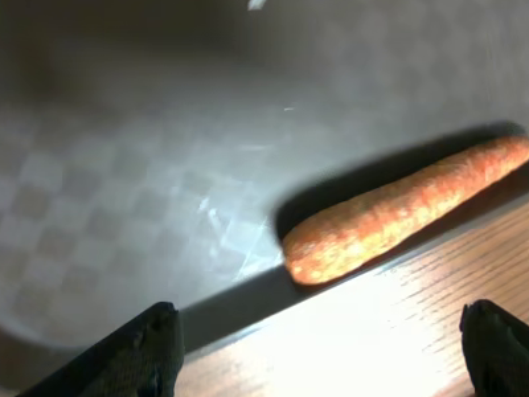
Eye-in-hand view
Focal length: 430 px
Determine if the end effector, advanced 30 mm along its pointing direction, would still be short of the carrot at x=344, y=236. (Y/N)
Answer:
Y.
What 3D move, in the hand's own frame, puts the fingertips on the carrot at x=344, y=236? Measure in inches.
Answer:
You'd move 0.4 in to the right, 0.9 in down and 2.6 in forward.
